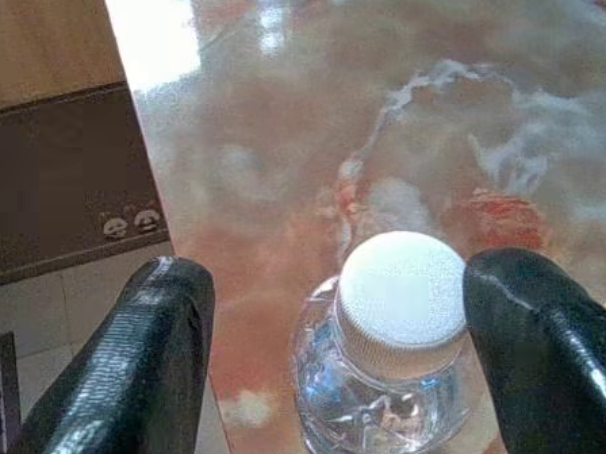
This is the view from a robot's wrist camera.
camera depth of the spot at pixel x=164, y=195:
29 cm
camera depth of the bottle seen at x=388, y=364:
11 cm
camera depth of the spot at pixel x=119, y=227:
114 cm
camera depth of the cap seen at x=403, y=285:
11 cm
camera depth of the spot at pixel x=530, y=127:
31 cm
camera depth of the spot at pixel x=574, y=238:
27 cm
